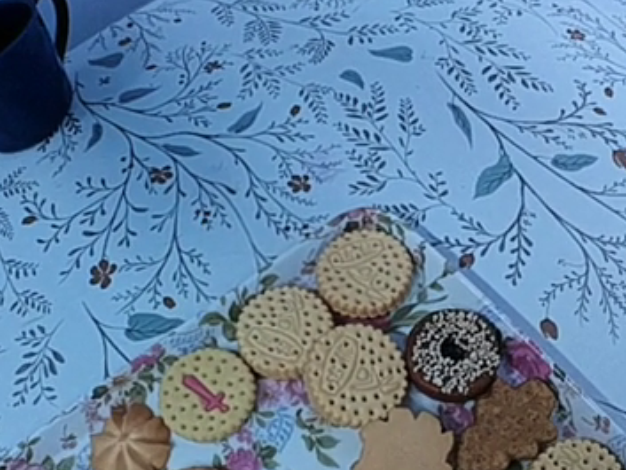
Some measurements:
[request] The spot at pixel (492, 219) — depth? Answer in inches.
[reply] ~12.8in.
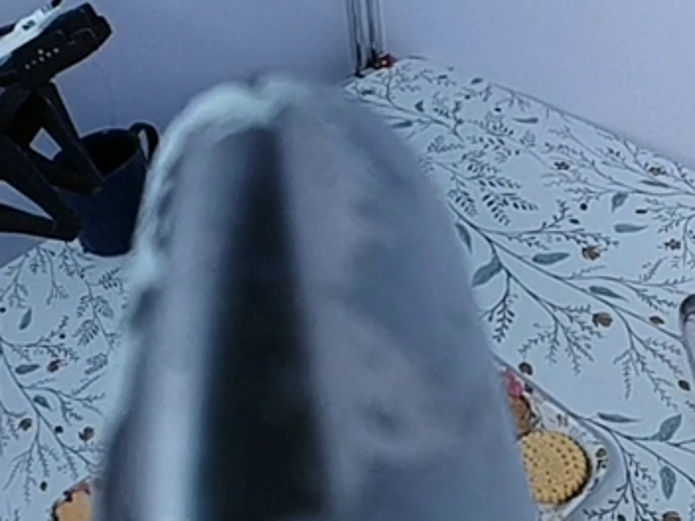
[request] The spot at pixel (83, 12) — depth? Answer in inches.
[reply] ~12.6in.
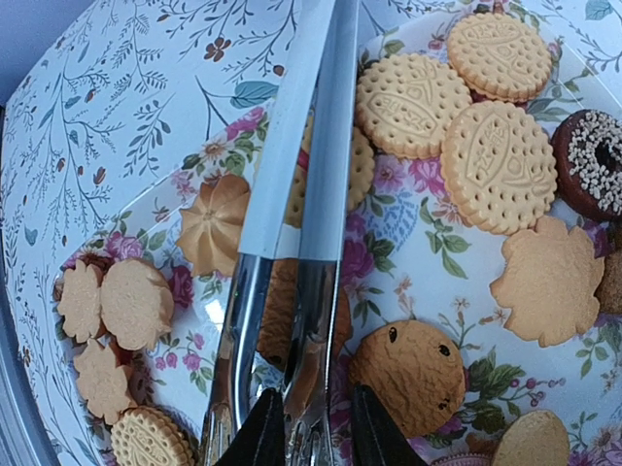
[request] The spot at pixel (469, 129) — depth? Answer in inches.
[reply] ~3.9in.
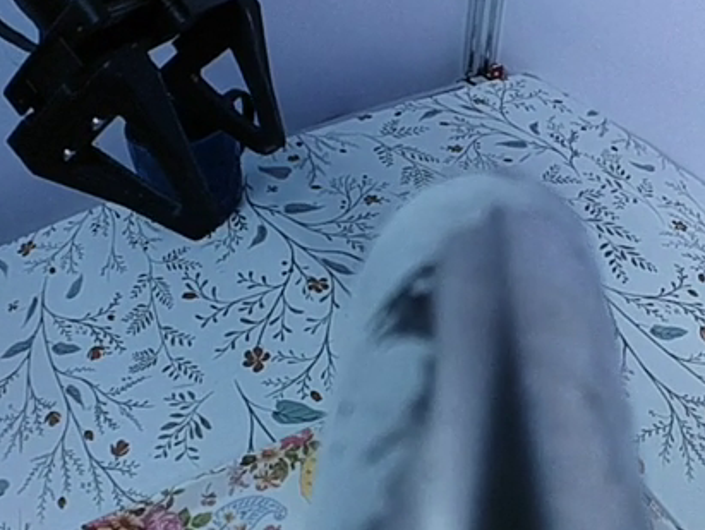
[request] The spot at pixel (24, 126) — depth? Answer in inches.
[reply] ~7.6in.
